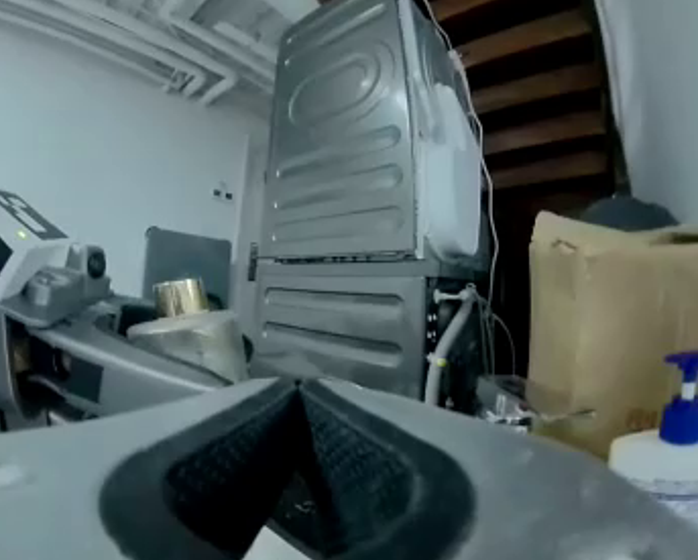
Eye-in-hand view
Let me know the depth of the spot at pixel 106,60.
=> I'd say 1.437 m.
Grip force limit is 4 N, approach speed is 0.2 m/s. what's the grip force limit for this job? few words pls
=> 4 N
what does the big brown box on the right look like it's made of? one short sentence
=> It looks like it's made of cardboard.
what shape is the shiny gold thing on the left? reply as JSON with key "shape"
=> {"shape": "cylinder"}
i need the depth for the spot at pixel 182,308
=> Approximately 0.151 m.
Kindly provide the distance between the spot at pixel 182,308 and the spot at pixel 206,249.
=> approx 2.241 m
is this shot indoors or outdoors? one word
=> Indoors
